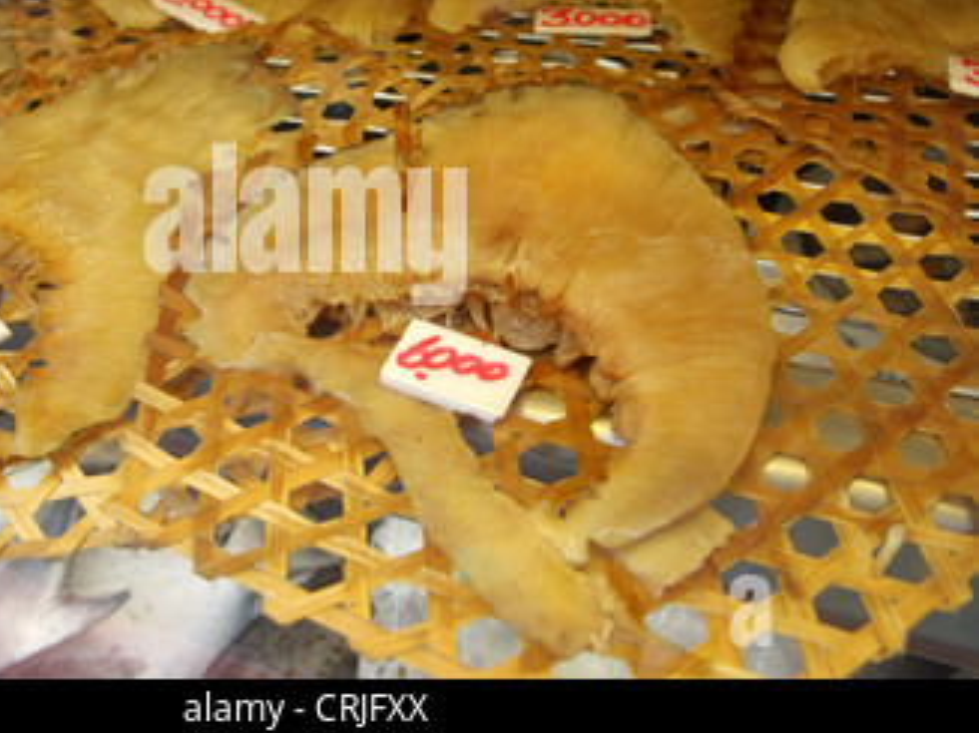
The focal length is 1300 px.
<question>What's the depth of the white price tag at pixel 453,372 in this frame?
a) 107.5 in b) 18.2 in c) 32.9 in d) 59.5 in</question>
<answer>b</answer>
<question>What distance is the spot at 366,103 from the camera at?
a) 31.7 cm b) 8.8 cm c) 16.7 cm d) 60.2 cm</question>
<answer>d</answer>
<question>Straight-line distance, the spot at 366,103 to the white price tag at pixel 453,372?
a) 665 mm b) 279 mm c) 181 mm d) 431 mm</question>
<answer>c</answer>
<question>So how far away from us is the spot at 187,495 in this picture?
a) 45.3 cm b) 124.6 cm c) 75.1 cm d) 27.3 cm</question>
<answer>a</answer>
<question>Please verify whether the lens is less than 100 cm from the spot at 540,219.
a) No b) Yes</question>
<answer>b</answer>
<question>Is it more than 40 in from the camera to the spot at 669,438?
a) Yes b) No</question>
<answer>b</answer>
